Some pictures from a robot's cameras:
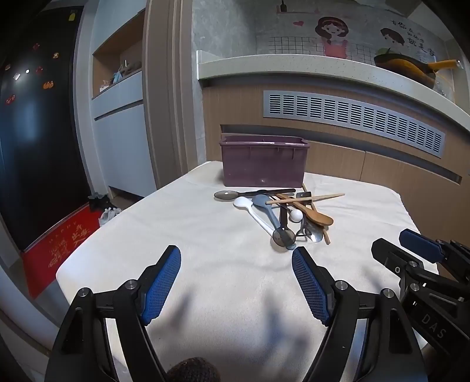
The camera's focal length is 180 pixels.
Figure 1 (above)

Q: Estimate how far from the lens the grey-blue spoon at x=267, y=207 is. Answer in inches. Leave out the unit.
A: 12.4
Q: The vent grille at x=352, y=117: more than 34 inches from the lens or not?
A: nope
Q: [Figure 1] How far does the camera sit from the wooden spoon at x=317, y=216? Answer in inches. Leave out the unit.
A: 11.0
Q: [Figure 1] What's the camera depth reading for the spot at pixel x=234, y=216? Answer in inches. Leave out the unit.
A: 12.2
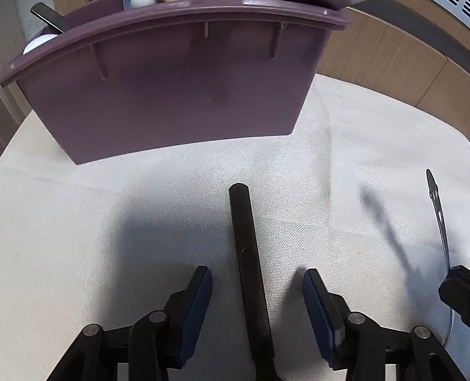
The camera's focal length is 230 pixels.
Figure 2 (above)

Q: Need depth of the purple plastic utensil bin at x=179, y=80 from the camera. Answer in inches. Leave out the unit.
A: 4.5
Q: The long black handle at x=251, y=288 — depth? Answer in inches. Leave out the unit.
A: 4.5
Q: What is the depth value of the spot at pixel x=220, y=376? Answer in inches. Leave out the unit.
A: 3.6
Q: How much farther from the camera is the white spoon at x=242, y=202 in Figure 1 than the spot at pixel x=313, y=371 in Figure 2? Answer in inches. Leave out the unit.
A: 9.6
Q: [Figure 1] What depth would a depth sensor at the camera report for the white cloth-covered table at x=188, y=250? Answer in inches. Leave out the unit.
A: 9.4
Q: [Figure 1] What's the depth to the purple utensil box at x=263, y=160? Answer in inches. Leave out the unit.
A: 14.6
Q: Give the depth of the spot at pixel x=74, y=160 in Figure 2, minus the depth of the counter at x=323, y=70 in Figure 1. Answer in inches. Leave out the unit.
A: -6.8
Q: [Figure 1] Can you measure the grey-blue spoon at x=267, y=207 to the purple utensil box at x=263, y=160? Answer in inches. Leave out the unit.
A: 4.4
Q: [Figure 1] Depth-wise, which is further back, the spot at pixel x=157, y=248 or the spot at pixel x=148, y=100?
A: spot at pixel x=148, y=100
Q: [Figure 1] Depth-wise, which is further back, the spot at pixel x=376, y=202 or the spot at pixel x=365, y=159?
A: spot at pixel x=365, y=159
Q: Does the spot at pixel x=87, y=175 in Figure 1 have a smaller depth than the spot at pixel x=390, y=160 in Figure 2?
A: nope
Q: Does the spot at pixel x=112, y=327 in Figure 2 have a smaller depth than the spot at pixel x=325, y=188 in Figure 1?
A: yep
